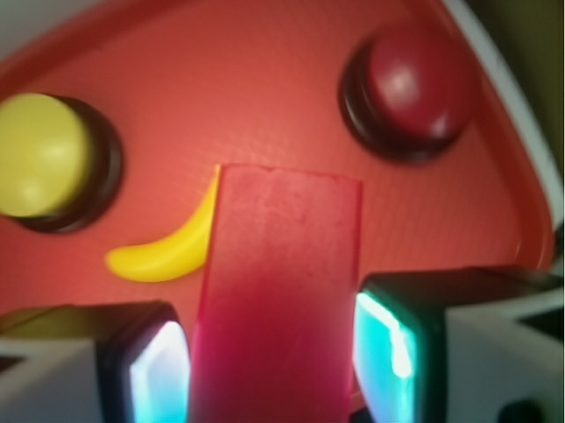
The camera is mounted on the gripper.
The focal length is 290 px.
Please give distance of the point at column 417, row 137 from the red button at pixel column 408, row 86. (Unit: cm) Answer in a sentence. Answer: Measured point to point, the point at column 417, row 137 and the red button at pixel column 408, row 86 are 3.1 centimetres apart.
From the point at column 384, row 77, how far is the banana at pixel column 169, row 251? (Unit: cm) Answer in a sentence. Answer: The straight-line distance between the point at column 384, row 77 and the banana at pixel column 169, row 251 is 15.9 centimetres.
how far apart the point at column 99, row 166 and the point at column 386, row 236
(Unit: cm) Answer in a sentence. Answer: The point at column 99, row 166 and the point at column 386, row 236 are 18.3 centimetres apart.
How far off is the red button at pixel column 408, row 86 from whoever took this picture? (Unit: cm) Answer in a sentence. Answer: The red button at pixel column 408, row 86 lies at roughly 16.4 centimetres from the camera.
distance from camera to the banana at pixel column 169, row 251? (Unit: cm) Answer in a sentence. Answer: The banana at pixel column 169, row 251 appears at a camera distance of 16.5 centimetres.
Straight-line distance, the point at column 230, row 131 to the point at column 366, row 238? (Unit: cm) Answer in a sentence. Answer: The straight-line distance between the point at column 230, row 131 and the point at column 366, row 238 is 11.3 centimetres.
